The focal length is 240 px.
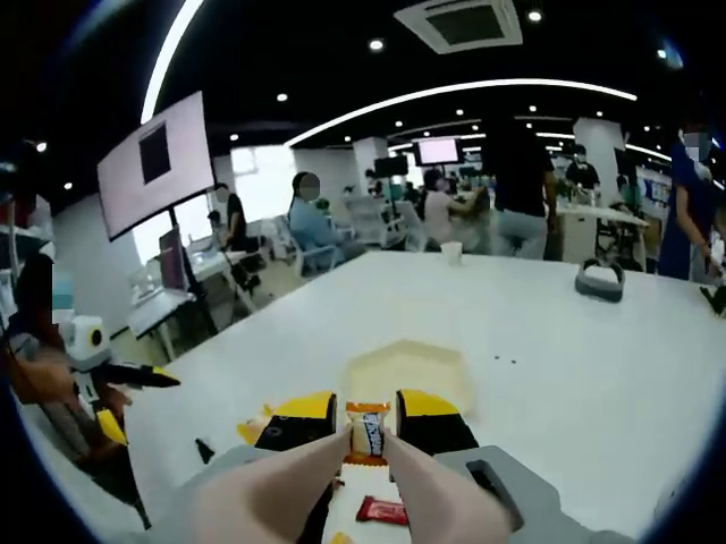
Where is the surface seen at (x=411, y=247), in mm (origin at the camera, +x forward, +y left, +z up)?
(2394, -444, 336)

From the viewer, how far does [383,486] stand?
203mm

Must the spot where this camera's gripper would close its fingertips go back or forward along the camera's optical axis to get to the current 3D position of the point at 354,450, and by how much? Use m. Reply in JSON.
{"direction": "back", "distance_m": 0.042}

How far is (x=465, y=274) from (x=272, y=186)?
5.23 m

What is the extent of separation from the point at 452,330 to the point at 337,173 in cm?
629.1

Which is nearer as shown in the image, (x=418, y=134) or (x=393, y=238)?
(x=393, y=238)

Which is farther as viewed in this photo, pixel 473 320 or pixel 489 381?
pixel 473 320

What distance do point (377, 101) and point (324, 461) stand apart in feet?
15.64

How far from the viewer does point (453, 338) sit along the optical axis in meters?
0.45

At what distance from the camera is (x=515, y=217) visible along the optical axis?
1253mm

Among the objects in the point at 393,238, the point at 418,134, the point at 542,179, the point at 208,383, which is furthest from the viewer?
the point at 418,134

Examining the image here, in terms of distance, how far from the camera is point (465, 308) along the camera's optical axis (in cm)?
54.5

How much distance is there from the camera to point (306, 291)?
2.673 ft

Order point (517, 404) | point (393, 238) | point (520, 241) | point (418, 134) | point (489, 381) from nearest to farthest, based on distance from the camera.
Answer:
point (517, 404)
point (489, 381)
point (520, 241)
point (393, 238)
point (418, 134)

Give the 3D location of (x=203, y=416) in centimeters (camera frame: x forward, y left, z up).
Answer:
(31.4, 30.2, -25.1)

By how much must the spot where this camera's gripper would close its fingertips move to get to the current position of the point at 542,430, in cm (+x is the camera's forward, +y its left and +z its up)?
(8.3, -22.4, -14.6)

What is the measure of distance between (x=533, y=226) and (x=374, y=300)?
120.3cm

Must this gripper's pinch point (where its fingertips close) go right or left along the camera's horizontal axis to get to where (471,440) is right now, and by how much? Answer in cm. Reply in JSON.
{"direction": "right", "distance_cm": 2.3}

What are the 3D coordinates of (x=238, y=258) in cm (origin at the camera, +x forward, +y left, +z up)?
(200.4, 119.4, 20.3)

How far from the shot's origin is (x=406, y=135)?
547.3cm

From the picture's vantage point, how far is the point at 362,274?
0.89 m

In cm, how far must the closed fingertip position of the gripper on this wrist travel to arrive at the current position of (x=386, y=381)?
26.8

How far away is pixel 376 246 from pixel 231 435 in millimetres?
2231

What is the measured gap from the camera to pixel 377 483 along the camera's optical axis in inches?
8.21

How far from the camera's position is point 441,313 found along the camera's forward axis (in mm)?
548

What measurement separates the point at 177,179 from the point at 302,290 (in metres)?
0.59

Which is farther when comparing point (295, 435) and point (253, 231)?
point (253, 231)
